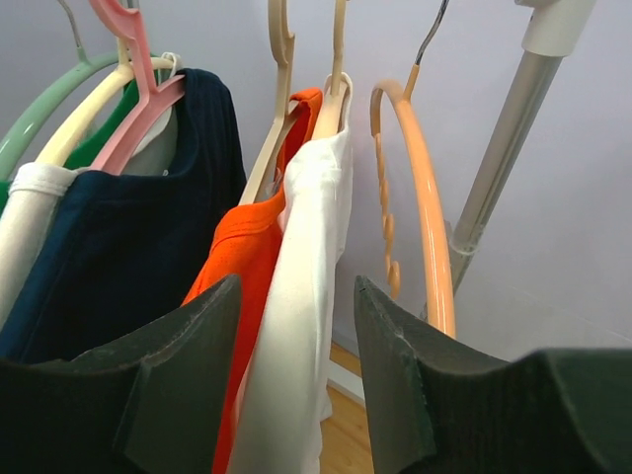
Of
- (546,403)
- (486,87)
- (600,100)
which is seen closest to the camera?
(546,403)

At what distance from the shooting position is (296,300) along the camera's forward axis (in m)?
0.142

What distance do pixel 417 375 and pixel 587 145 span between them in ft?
1.288

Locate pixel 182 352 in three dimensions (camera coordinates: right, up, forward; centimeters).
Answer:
(-2.8, -2.5, 8.3)

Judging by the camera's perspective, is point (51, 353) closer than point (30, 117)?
Yes

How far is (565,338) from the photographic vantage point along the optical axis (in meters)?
0.451

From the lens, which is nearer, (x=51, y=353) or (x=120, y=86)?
(x=51, y=353)

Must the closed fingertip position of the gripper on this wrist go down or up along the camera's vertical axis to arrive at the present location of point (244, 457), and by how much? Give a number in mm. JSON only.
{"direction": "down", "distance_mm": 55}

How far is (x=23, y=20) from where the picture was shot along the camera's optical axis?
0.527 metres

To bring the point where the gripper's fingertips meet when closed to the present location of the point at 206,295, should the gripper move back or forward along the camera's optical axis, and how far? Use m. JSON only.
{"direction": "back", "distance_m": 0.030}

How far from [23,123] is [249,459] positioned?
0.202 metres

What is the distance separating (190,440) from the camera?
0.294ft

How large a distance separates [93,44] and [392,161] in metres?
0.518

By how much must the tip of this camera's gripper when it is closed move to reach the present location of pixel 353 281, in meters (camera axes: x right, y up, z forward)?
(0.070, -0.055, 0.461)

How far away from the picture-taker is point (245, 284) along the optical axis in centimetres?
17.1

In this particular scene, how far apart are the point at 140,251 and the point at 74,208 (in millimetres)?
56

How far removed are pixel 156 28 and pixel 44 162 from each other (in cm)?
54.5

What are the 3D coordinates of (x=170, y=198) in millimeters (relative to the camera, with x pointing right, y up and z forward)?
(-95, 24, 256)

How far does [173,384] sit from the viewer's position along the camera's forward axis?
7.8 centimetres

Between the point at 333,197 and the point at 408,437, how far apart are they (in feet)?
0.376

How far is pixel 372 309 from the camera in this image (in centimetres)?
10.8

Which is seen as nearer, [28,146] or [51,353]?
[51,353]

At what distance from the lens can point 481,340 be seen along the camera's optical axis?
1.712 feet

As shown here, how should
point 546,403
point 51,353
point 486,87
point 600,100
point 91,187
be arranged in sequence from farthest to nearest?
point 486,87
point 600,100
point 91,187
point 51,353
point 546,403

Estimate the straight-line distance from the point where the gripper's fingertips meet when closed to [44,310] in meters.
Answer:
0.104

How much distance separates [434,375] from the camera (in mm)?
54

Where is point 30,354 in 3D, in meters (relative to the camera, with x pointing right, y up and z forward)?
(-0.110, -0.047, 0.148)
